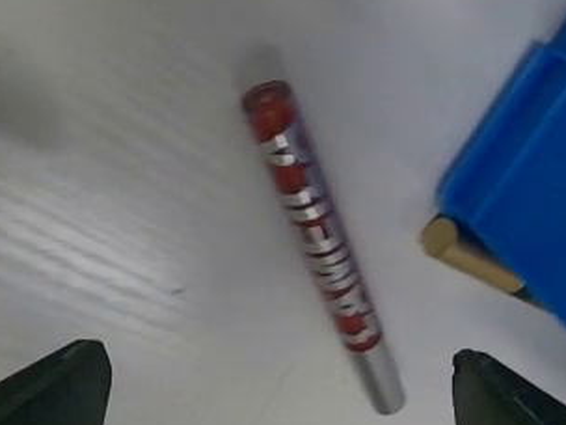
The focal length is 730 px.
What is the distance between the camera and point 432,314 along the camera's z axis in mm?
247

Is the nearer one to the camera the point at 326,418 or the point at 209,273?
the point at 209,273

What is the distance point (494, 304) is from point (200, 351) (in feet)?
0.352

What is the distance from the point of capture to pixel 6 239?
0.176 meters

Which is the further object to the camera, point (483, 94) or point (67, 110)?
point (483, 94)

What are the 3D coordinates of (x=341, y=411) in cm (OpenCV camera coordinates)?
(2.1, 7.1, 25.8)

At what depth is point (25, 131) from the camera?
164mm

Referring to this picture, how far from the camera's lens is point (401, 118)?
7.81 inches

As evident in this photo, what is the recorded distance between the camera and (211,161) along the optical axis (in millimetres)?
185

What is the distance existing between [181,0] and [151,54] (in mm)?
13

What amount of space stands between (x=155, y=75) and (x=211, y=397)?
10.9cm

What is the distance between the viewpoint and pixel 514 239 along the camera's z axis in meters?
0.192

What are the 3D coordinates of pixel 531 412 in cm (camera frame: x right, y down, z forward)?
(3.5, 2.8, 10.1)

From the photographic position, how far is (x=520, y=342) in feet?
0.903

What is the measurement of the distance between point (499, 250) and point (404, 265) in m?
0.039

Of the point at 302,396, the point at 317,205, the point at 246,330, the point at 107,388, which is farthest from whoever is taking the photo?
the point at 302,396

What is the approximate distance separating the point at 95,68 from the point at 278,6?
0.043 metres

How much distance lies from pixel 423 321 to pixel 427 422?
2.29 inches

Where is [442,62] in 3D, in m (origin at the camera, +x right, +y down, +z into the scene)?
(0.042, -0.039, 0.194)

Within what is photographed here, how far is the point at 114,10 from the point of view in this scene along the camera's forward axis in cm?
15.7

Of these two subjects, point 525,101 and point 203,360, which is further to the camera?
point 203,360

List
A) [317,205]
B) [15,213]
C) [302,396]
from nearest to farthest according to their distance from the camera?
1. [15,213]
2. [317,205]
3. [302,396]

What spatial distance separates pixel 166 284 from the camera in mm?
200
